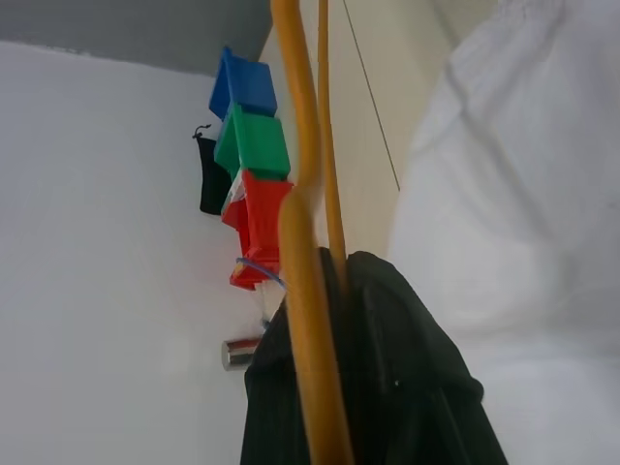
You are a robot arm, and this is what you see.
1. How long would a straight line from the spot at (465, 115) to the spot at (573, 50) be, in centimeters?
They're about 7.9 centimeters apart.
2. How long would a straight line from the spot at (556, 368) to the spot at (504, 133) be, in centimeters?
They're about 14.0 centimeters apart.
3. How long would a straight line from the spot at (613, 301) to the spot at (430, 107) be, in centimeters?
They're about 19.3 centimeters apart.
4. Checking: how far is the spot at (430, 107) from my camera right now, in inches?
That's 12.0 inches.
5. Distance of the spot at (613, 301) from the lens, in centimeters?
Estimated at 17.2 centimeters.
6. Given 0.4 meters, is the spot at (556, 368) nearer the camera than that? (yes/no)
Yes.
